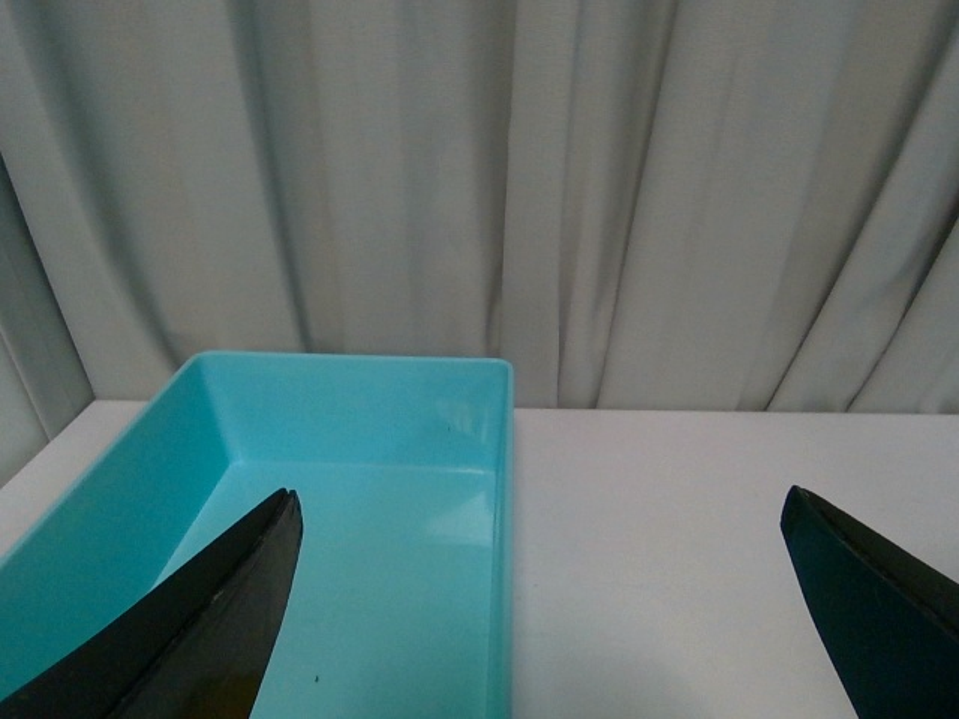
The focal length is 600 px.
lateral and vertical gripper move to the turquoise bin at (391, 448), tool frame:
7.8 cm to the left, 22.5 cm down
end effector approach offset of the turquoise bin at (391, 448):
30.5 cm
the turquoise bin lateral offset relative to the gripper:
7.8 cm to the left
